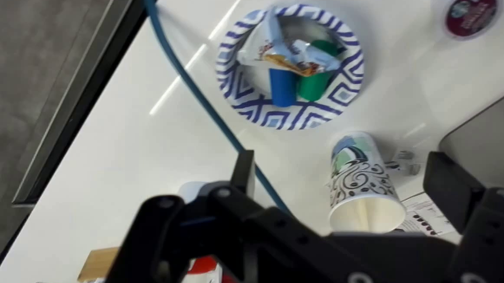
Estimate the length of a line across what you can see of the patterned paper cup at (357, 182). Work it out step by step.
True span ≈ 7.2 cm
Edge pixels: (328, 182), (391, 182)
Apparent span = 391 - 328 = 63 px
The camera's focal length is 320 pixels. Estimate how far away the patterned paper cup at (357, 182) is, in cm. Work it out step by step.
Depth = focal length * true span / apparent span = 320 * 7.2 / 63 = 36.6 cm
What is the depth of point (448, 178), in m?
0.139
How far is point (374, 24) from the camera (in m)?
0.323
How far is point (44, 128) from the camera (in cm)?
167.7
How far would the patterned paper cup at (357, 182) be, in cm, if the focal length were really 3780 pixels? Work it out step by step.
Depth = focal length * true span / apparent span = 3780 * 7.2 / 63 = 432.0 cm
